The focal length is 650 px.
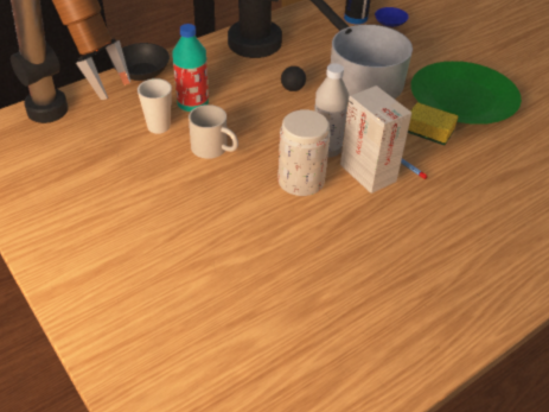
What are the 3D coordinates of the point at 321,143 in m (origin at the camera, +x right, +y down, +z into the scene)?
(0.081, -0.109, 1.124)

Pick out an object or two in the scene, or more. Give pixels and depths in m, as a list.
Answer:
- sponge (432,124): 1.303 m
- plate (466,92): 1.442 m

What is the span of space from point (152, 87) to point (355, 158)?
432 millimetres

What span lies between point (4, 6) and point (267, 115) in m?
1.462

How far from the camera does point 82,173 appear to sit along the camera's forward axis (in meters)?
1.230

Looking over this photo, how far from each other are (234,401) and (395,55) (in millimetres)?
890

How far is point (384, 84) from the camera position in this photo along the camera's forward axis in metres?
1.375

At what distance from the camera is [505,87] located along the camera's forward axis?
4.728 feet

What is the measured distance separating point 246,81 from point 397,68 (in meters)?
0.334

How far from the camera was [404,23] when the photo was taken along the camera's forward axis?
65.00 inches

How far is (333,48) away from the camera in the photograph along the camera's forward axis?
1387 mm

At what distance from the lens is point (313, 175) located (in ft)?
3.825

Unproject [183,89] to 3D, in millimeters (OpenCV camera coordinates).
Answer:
(-189, -241, 1337)

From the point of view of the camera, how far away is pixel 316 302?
1.039 m

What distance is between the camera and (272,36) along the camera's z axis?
1.528m
